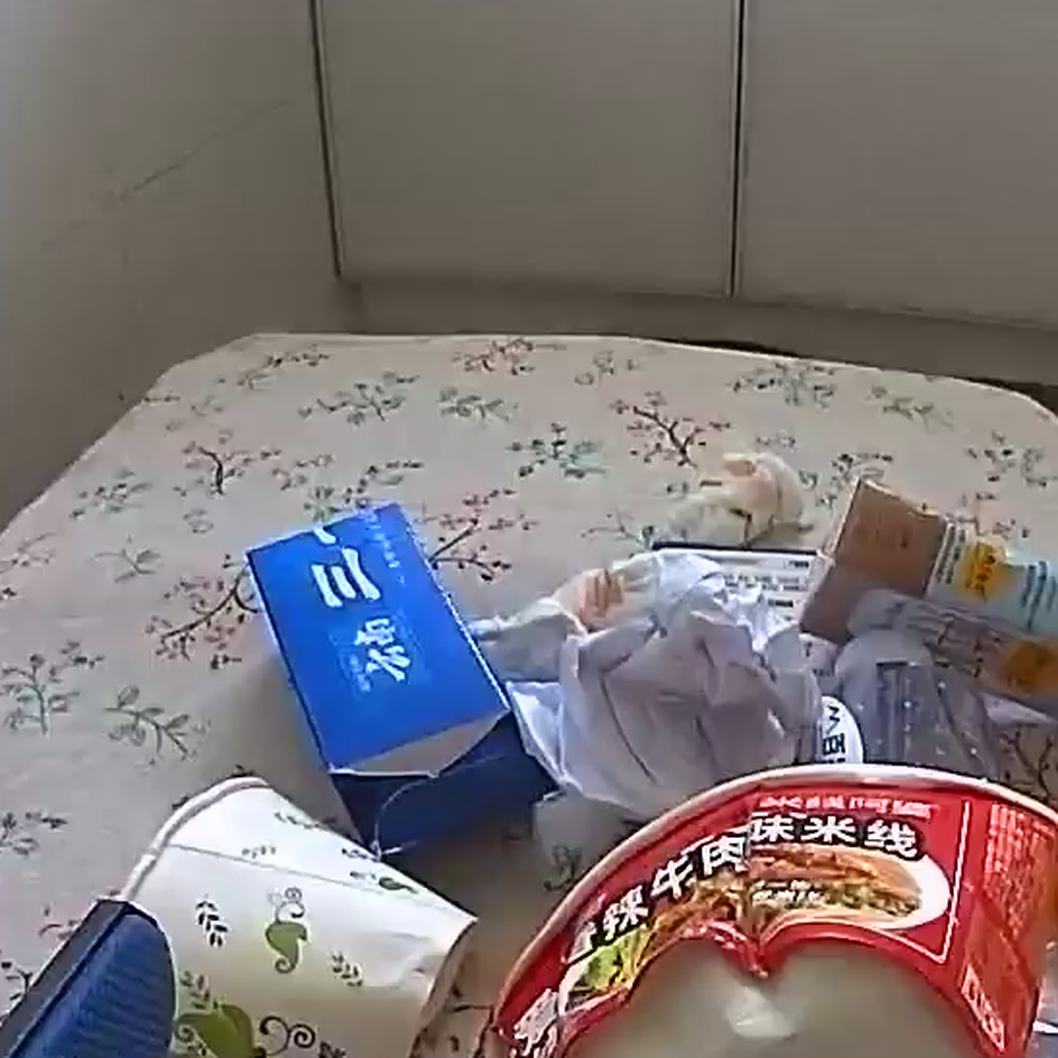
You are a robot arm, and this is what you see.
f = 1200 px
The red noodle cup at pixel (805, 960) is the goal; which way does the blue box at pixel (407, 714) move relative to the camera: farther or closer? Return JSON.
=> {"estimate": "closer"}
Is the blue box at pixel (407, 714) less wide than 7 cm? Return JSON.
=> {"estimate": true}
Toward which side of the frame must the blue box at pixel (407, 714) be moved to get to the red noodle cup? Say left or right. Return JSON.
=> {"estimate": "right"}
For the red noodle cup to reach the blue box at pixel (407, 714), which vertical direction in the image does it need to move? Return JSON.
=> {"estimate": "up"}
